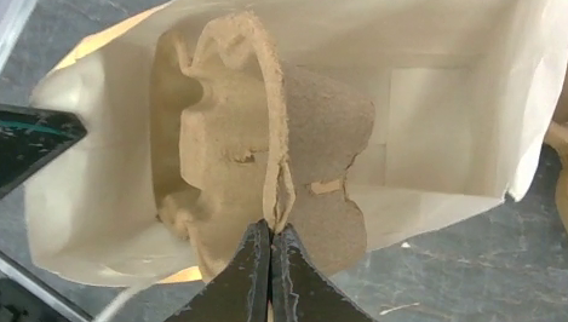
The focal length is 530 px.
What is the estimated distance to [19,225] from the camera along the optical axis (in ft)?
1.78

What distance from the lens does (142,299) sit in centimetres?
49.8

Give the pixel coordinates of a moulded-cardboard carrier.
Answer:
(251, 137)

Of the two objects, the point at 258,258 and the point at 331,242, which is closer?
the point at 258,258

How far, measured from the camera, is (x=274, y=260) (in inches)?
4.44

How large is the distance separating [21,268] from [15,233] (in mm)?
38

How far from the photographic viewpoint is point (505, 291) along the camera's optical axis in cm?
42.2

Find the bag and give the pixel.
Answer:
(458, 64)

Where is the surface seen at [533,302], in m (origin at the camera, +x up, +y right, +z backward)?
(-0.113, 0.199, -0.416)

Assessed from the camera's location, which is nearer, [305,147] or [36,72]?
[305,147]

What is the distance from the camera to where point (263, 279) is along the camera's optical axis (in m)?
0.10

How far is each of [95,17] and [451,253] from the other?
0.43 metres

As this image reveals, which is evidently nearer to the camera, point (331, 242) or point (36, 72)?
point (331, 242)

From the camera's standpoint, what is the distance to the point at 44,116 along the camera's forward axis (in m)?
0.24

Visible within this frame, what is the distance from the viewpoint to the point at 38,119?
23.4 centimetres

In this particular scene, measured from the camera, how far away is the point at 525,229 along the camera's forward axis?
425 millimetres

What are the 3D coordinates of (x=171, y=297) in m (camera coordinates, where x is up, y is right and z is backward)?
(-0.129, -0.107, -0.491)

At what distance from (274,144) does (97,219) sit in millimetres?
156

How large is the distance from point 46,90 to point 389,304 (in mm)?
321
